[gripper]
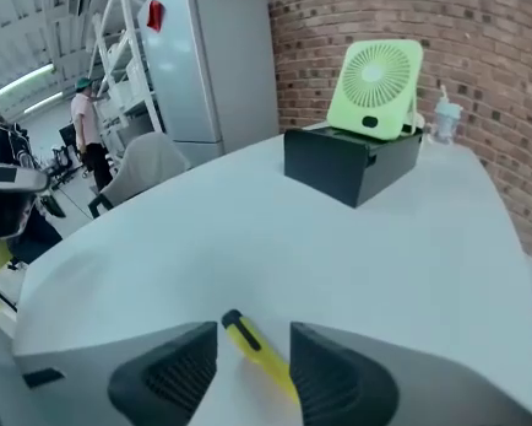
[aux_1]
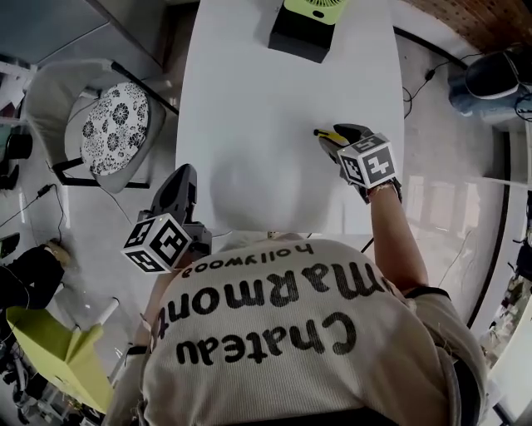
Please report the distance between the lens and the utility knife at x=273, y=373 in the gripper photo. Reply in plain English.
I'd estimate 89 mm.
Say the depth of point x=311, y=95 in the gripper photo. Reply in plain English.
Around 1004 mm.
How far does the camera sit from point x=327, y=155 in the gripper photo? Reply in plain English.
The camera is 230 mm from point x=327, y=155 in the gripper photo.
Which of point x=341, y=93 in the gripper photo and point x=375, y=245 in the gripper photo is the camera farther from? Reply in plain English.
It would be point x=341, y=93 in the gripper photo.
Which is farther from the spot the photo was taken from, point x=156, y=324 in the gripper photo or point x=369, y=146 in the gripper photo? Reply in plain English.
point x=369, y=146 in the gripper photo
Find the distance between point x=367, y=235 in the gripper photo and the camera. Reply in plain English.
The camera is 188 mm from point x=367, y=235 in the gripper photo.
